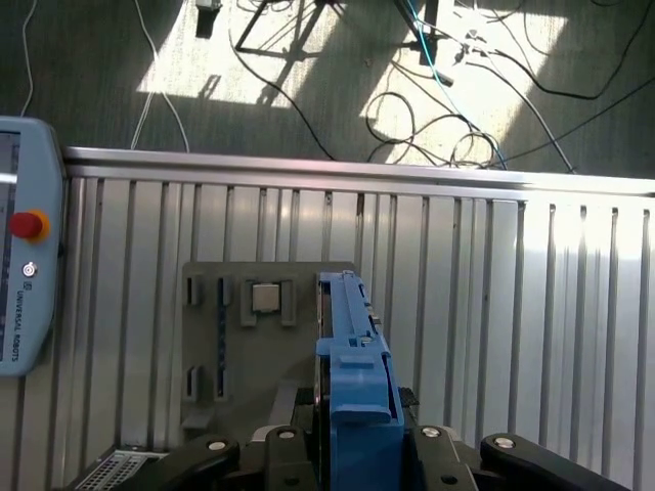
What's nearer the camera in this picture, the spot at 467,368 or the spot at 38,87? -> The spot at 467,368 is closest.
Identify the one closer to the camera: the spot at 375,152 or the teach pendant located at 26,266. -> The teach pendant located at 26,266 is in front.
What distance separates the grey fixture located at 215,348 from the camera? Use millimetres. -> 477mm from the camera.
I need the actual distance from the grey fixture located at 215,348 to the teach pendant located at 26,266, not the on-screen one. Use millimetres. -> 232mm or so.
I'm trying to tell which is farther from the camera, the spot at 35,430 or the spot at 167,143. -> Looks like the spot at 167,143.
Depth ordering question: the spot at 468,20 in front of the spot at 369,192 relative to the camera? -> No.
